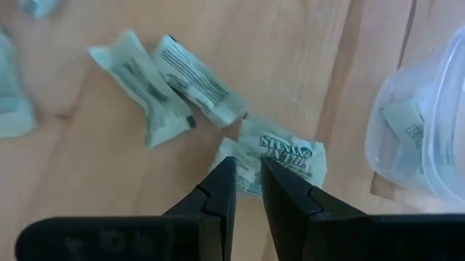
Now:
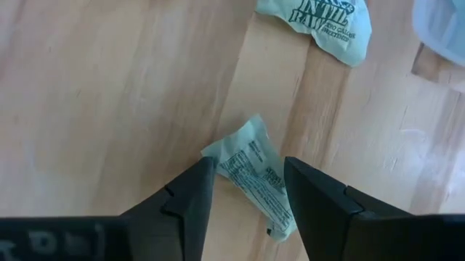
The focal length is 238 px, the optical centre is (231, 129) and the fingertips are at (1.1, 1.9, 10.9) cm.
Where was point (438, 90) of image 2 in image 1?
[394, 206]
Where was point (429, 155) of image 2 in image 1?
out of view
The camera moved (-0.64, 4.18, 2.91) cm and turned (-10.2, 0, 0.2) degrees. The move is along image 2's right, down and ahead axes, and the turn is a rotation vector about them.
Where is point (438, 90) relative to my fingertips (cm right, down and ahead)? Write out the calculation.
In image 1: (394, 206)
Lens distortion: small
Without the rotation = (394, 206) rotated by (10.2, 0, -0.2) degrees = (388, 161)
Shift in y = 161 - 90 = 71 px
Pixels from centre = 161 - 129 = 32 px
Depth = (focal length * move down - pixels from centre * move ahead) / shift = (238 * 4.18 - 32 * 2.91) / 71 = (994.84 - 93.12) / 71 = 901.72 / 71 = 12.7 cm
Right of the camera ~ 11.2 cm
Down from the camera ~ -2.1 cm
From the fingertips = (right, down, depth) - fingertips = (11.2, -2.1, 12.7) - (1.1, 1.9, 10.9) = (10.1, -4.0, 1.8) cm
Is that point where the fingertips would close? no
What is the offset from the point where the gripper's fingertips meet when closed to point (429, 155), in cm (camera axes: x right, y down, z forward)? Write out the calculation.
In image 1: out of view, so can't triangulate
Estimated depth ~ 12.3 cm
Right of the camera ~ 10.4 cm
Down from the camera ~ 1.4 cm
From the fingertips = (right, down, depth) - fingertips = (10.4, 1.4, 12.3) - (1.1, 1.9, 10.9) = (9.3, -0.5, 1.4) cm
Is that point where the fingertips would close? no
